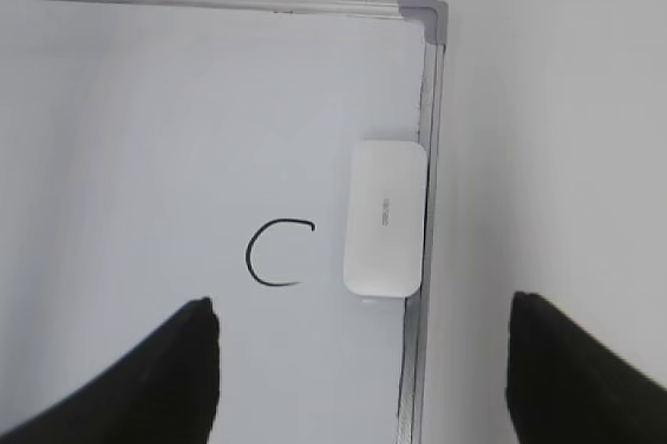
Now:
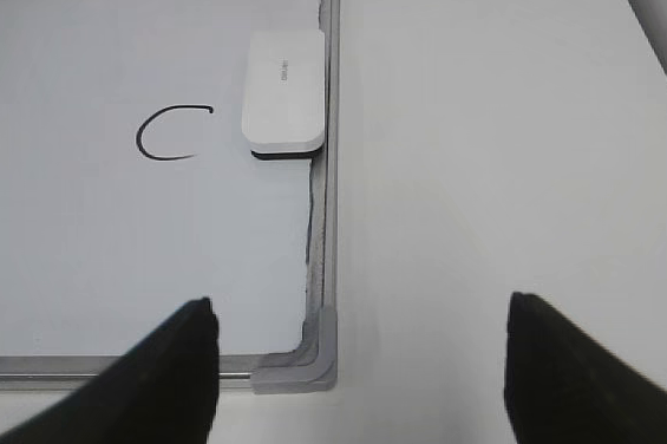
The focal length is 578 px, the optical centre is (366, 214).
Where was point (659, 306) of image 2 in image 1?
out of view
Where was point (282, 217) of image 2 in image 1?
[377, 363]
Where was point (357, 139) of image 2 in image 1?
[448, 270]
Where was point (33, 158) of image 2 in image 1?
[160, 274]
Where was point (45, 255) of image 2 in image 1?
hidden
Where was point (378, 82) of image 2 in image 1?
[474, 194]
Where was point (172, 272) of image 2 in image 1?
[285, 412]
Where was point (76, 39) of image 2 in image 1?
[182, 120]
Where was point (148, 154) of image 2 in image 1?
[256, 277]
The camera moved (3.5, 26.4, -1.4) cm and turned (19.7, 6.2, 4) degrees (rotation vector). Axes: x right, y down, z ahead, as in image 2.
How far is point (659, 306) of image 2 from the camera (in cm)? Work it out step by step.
Same point in image 1: out of view, so can't triangulate
Estimated depth ≈ 37.5 cm
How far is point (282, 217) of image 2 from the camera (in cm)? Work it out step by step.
Same point in image 1: (377, 363)
Lens distortion: small
With the camera's turn undone = (377, 363) rotated by (-19.7, -6.2, -4) degrees = (330, 608)
Parallax in y = 608 - 217 = 391 px
Pixels from centre = 608 - 214 = 394 px
Depth = (focal length × move down - pixels from centre × move ahead) / parallax = (578 × 26.4 - 394 × (-1.4)) / 391 = (15259.2 - (-551.6)) / 391 = 15810.8 / 391 = 40.4 cm
